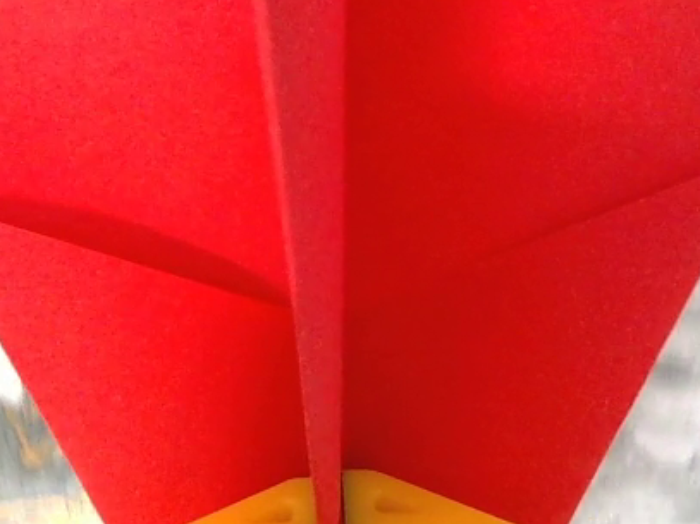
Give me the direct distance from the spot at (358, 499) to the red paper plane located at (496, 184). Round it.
About 4 cm apart.

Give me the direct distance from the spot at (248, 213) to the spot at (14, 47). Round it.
About 4 cm apart.

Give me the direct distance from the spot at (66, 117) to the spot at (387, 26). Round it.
About 4 cm apart.

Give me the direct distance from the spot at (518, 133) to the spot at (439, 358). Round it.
About 3 cm apart.

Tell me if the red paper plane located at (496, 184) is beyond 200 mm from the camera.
no

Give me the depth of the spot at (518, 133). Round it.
Close to 8 cm.

